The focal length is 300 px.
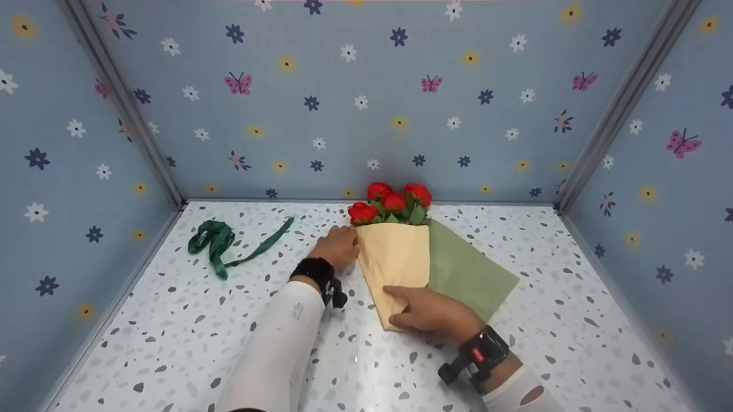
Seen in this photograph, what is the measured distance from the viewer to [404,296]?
0.63 m

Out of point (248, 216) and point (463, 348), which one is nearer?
point (463, 348)

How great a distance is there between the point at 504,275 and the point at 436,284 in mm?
175

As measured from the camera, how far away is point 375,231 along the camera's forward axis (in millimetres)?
791

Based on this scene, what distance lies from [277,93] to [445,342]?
68.5 cm

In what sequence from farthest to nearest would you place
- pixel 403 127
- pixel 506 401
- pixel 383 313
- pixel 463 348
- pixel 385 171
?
pixel 385 171 > pixel 403 127 > pixel 383 313 > pixel 463 348 > pixel 506 401

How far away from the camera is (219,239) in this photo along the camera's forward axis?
0.76 metres

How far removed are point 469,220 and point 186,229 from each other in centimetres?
78.3

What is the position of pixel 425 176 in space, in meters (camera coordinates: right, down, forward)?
(0.153, -0.100, 0.906)

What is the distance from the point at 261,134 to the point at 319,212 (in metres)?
0.27

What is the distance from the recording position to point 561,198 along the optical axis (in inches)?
37.79

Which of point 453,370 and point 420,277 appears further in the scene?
point 420,277

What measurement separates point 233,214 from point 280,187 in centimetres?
15.3

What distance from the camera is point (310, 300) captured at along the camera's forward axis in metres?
0.51

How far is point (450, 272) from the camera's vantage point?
2.422 feet

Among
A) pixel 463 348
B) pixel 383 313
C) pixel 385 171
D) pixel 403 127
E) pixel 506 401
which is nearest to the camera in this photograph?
pixel 506 401

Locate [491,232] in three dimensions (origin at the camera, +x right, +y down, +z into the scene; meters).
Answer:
(0.325, 0.064, 0.844)

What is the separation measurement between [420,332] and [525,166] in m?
0.59

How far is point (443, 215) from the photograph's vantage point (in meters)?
0.89

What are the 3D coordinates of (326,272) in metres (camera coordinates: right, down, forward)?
(-0.094, 0.120, 0.581)

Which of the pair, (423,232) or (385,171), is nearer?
(423,232)

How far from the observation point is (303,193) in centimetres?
94.2

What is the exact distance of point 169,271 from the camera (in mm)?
717
